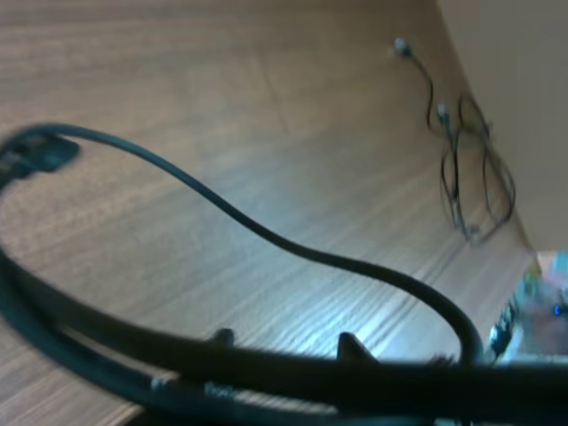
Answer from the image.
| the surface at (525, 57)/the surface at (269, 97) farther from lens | the surface at (525, 57) |
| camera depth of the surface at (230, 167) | 37.0 cm |
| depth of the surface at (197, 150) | 35.3 cm |
